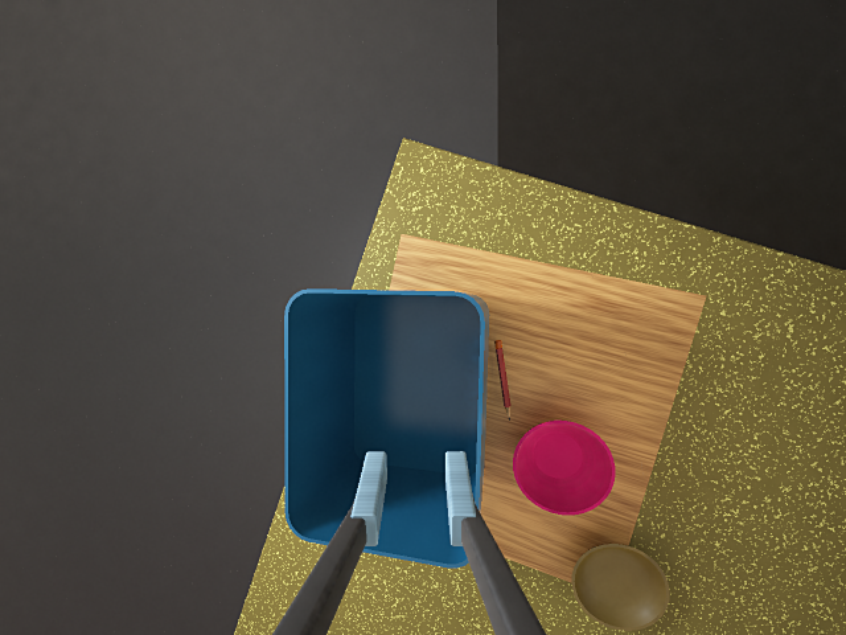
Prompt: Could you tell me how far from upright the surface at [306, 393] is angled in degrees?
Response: 0

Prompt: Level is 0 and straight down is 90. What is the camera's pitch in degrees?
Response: 77

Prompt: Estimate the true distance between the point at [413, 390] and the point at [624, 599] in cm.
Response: 30.0

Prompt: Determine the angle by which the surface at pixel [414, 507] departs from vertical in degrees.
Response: 0

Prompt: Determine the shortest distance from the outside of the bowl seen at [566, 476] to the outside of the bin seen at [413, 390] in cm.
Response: 2.8

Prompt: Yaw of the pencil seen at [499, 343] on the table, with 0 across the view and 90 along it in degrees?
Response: 81

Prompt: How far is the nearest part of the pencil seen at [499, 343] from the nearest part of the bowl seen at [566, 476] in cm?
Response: 2.2

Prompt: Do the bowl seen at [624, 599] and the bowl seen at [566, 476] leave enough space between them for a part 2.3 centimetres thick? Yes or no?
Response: Yes

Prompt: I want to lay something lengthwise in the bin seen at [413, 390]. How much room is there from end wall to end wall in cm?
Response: 19.6

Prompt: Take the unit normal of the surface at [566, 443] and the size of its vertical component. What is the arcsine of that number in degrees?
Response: 89

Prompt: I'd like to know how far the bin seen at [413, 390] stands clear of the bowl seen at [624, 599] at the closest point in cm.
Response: 12.1

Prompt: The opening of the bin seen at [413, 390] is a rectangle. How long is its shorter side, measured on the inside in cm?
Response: 14.9

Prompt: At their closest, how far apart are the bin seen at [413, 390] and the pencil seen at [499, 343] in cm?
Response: 0.6

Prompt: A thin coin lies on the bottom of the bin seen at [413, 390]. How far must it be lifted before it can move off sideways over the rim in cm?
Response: 13.1

